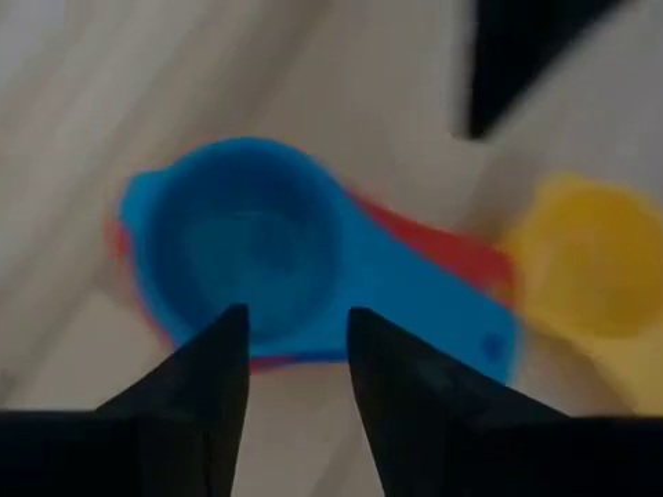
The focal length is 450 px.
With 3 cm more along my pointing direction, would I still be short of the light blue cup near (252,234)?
Yes
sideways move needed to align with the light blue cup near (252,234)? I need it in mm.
15 left
